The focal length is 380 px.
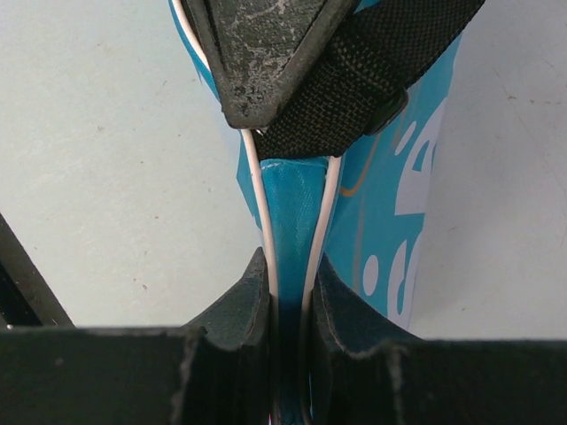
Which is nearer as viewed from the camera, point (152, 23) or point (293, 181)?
point (293, 181)

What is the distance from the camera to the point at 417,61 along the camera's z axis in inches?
3.38

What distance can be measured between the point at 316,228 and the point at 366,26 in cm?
5.0

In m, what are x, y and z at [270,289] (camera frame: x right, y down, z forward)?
(-0.003, 0.020, 0.101)

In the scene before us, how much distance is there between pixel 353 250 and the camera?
6.85 inches

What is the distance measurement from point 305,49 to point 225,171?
0.213 metres

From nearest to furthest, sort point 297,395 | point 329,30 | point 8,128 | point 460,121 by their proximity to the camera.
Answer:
point 329,30, point 297,395, point 8,128, point 460,121

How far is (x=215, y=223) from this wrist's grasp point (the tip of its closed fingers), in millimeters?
150

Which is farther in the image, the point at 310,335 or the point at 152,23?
the point at 152,23

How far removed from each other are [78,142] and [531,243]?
0.375m

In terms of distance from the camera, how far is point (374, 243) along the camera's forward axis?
0.194 m

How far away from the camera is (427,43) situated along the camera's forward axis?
0.278ft

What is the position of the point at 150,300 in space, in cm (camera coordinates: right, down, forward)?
(-9.8, 6.5, 28.5)

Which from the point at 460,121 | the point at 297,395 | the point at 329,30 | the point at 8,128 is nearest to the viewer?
the point at 329,30

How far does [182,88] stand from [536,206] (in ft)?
1.022

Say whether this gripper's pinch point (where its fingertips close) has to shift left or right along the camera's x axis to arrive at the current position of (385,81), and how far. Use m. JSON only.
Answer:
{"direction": "right", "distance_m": 0.020}

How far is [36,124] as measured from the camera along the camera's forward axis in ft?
0.893

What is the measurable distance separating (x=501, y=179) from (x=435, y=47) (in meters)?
0.281

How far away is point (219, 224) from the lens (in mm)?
290

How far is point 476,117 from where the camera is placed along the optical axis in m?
0.316

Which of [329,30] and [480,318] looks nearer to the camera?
[329,30]

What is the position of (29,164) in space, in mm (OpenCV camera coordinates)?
(-178, -34, 272)

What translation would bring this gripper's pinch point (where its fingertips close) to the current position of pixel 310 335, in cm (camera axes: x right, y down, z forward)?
(0.3, 1.5, -5.0)

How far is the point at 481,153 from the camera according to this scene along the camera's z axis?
0.317 metres

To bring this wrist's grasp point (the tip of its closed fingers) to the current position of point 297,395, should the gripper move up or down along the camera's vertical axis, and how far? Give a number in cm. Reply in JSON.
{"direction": "down", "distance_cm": 3.3}

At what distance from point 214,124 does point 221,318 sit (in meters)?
0.227

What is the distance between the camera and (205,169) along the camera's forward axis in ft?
0.944
